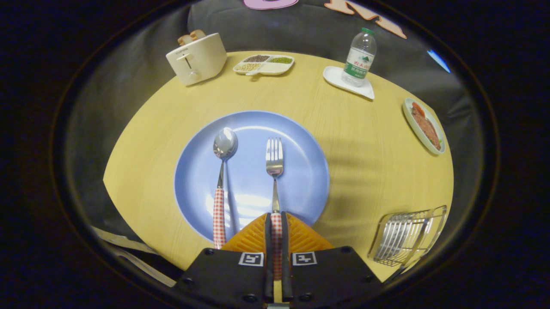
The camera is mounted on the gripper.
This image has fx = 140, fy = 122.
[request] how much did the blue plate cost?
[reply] can't tell the price of the plate from the photo.
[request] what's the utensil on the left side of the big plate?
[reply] a spoon with a checkered handle
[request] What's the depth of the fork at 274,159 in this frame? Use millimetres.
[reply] 187 millimeters
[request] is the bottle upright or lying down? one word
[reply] upright
